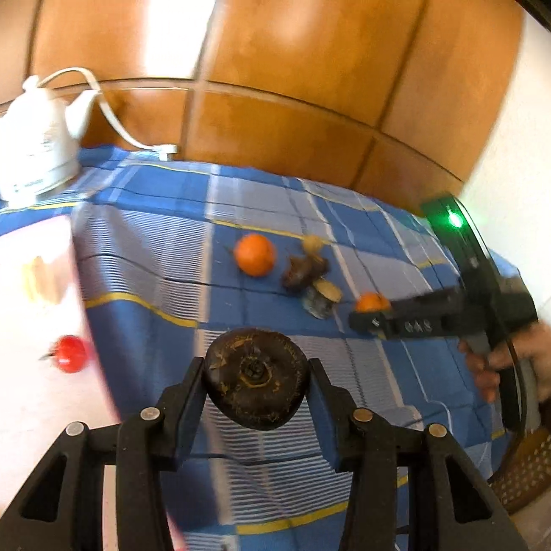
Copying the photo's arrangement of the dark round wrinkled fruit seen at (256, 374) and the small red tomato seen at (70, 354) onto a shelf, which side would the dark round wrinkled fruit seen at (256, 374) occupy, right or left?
Right
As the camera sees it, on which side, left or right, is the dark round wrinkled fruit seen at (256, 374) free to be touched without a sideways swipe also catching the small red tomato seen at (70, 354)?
Right
